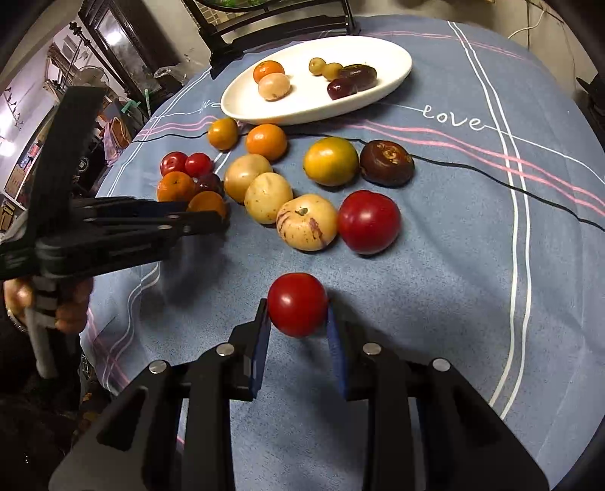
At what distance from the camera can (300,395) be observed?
0.401 ft

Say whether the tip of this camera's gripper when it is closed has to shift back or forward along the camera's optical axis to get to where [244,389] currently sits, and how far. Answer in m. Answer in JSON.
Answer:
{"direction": "back", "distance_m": 0.065}

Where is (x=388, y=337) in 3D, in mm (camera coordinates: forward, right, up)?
(121, 52, -53)

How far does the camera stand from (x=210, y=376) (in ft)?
0.205

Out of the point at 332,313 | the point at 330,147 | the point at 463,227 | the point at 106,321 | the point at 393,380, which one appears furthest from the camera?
the point at 106,321

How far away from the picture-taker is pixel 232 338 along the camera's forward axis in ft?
0.283

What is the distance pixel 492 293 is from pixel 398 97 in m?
0.213

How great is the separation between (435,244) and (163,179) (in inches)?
10.20

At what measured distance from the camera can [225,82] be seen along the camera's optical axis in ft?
1.203

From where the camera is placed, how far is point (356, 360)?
0.244 ft

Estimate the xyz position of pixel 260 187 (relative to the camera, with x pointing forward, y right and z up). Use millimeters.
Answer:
(162, -28, 43)

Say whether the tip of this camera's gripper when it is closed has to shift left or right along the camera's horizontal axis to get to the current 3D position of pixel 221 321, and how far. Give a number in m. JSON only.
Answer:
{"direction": "left", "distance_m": 0.060}

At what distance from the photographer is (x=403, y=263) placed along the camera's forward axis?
0.136 metres

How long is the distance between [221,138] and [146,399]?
0.258 meters

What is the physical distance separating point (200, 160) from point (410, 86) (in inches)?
10.21

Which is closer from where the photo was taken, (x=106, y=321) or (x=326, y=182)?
(x=326, y=182)

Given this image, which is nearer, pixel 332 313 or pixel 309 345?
pixel 332 313

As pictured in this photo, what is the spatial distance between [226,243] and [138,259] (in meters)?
0.092

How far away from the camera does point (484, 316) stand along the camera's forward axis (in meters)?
0.103

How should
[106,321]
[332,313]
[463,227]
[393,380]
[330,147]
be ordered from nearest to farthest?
[393,380] → [332,313] → [463,227] → [330,147] → [106,321]

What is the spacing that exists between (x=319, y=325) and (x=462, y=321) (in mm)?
87

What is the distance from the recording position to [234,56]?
17.37 inches

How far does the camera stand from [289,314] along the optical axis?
105 millimetres

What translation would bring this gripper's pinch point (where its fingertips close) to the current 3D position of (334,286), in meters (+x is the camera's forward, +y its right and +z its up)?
(0.017, 0.021, 0.011)

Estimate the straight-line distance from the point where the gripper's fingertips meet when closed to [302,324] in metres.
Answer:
0.024

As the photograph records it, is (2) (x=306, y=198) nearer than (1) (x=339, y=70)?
Yes

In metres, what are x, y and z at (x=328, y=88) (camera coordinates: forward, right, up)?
(0.203, 0.030, 0.166)
